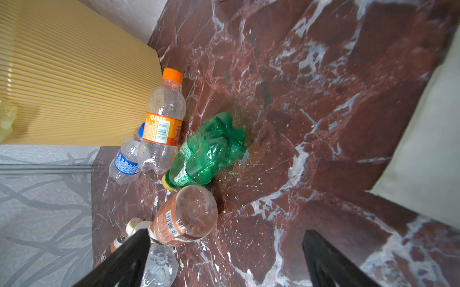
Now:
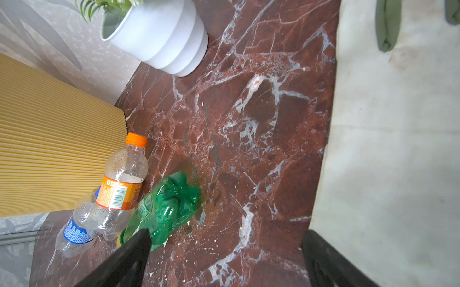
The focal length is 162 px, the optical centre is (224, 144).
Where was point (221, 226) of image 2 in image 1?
[267, 165]
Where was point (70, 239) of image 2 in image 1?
[120, 169]
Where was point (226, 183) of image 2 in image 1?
[276, 122]
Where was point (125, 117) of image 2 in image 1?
[159, 57]
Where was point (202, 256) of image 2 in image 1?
[244, 192]
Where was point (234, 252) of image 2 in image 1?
[281, 190]
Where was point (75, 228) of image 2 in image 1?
[124, 160]
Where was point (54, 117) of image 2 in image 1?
[95, 50]
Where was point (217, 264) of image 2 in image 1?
[260, 200]
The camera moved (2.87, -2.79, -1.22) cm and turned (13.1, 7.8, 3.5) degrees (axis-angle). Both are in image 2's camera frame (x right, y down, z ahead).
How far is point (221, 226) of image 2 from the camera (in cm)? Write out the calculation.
Match in image 1: (267, 165)
Lens distortion: small, but non-square pixels can throw off triangulation
Depth ≈ 18.5 cm
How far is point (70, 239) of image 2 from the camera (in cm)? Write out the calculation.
Match in image 1: (120, 169)
Lens distortion: small, but non-square pixels can throw off triangulation
Depth ≈ 29.4 cm
